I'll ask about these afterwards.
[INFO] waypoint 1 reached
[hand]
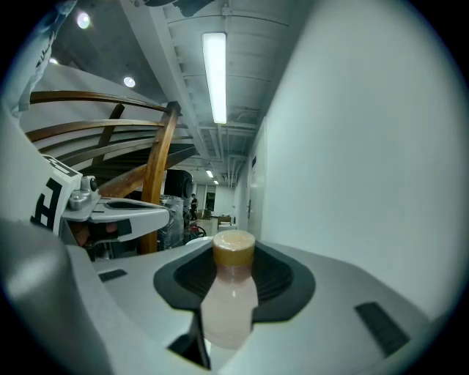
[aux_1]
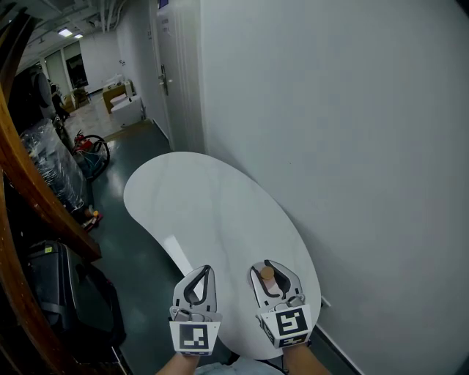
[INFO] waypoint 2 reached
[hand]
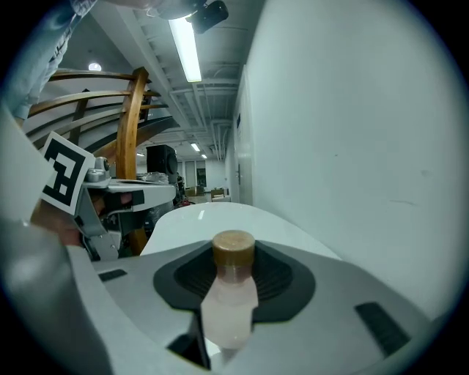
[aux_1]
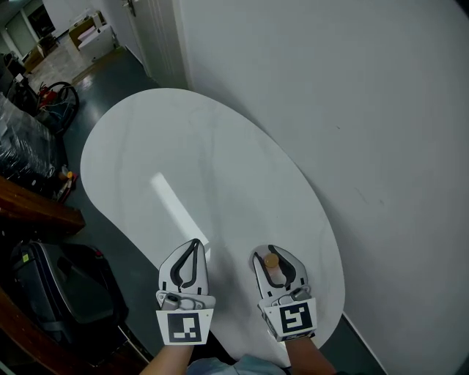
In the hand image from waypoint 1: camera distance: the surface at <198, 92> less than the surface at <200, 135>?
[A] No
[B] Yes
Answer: [B] Yes
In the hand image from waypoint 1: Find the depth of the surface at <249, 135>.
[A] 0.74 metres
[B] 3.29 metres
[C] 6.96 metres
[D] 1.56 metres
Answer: [D] 1.56 metres
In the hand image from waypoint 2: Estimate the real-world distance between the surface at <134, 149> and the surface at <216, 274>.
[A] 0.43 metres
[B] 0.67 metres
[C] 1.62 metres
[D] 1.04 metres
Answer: [D] 1.04 metres
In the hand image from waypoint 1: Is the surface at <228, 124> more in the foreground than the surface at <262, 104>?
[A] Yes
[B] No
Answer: [B] No
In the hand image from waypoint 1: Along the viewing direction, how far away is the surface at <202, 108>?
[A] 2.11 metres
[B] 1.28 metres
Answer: [B] 1.28 metres
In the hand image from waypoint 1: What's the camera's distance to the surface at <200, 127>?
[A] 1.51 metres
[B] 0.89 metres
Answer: [A] 1.51 metres
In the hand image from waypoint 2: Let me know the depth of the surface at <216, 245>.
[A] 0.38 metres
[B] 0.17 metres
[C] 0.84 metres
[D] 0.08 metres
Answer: [D] 0.08 metres
